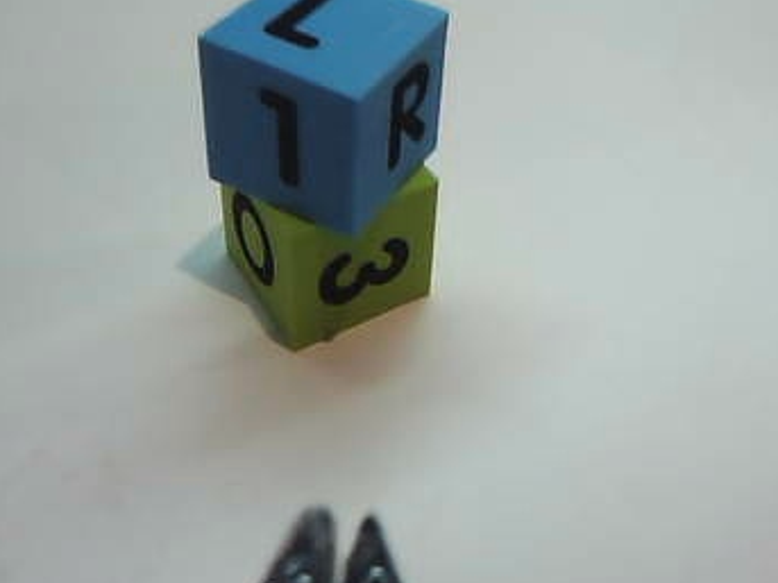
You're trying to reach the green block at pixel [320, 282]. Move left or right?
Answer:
left
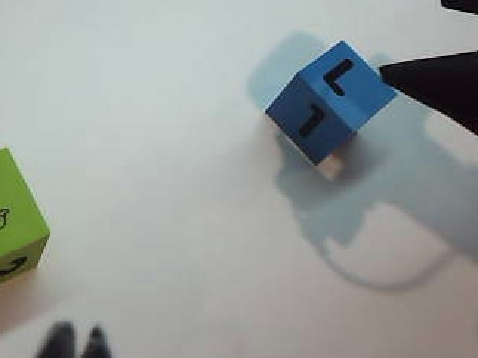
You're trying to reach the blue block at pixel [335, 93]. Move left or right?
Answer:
right
